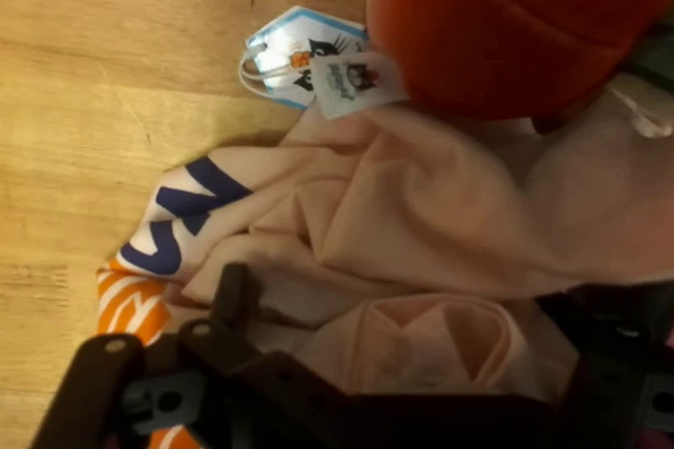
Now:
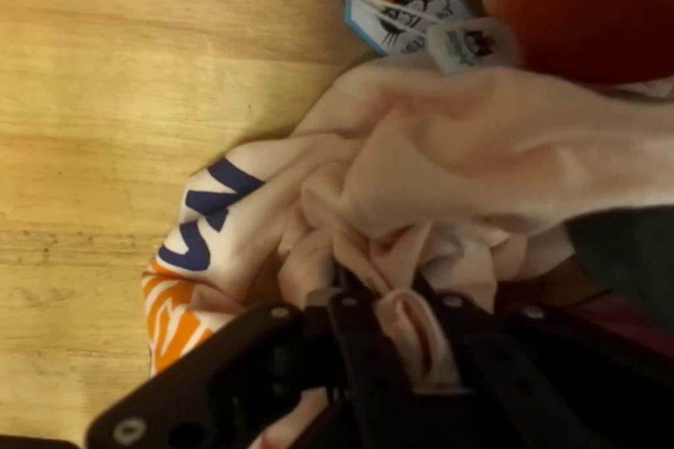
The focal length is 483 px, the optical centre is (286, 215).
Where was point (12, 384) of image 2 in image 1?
out of view
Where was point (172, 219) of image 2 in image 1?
[71, 250]
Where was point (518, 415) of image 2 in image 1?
on the gripper
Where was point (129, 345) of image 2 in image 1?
[30, 382]
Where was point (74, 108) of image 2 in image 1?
out of view
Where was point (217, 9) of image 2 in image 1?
[111, 37]
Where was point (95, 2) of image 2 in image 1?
out of view
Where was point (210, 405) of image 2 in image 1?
on the gripper
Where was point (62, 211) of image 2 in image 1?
out of view
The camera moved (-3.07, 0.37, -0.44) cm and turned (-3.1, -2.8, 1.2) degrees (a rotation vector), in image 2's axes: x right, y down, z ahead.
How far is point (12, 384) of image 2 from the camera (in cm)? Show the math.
In image 1: out of view, so can't triangulate
Depth ≈ 26.7 cm
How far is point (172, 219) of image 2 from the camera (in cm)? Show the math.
In image 1: (71, 250)
Lens distortion: small
Without the rotation = (71, 250) rotated by (3.1, 2.8, -1.2) degrees = (100, 228)
Parallax in x = 100 − 172 = -72 px
Pixels from centre = 100 − 286 = -186 px
Depth = (focal length × move right − pixels from centre × move ahead) ÷ parallax = (483 × (-3.07) − (-186) × (-0.44)) ÷ (-72) = (-1482.81 − 81.84) ÷ (-72) = -1564.65 ÷ (-72) = 21.7 cm
